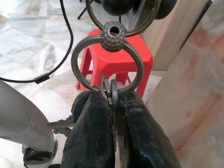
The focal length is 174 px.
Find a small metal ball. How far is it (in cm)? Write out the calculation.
Location: (113, 36)
Edges: (109, 51), (116, 21)
Apparent span = sqrt((116 - 109)**2 + (51 - 21)**2) = 31 px
Real span ~ 1.2 cm
Depth = focal length * real span / apparent span = 174 * 1.2 / 31 = 6.7 cm
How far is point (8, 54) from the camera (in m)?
1.24
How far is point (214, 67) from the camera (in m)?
0.22
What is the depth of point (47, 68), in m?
1.21
